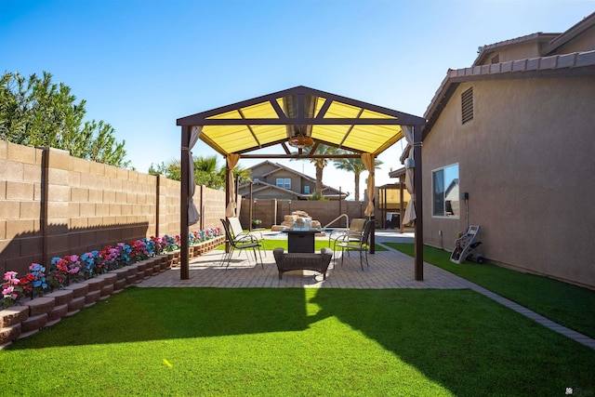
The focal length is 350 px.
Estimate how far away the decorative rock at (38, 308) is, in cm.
339.6
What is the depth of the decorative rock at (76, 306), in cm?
388.5
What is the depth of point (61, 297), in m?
3.716
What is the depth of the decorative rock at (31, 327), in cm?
325.4
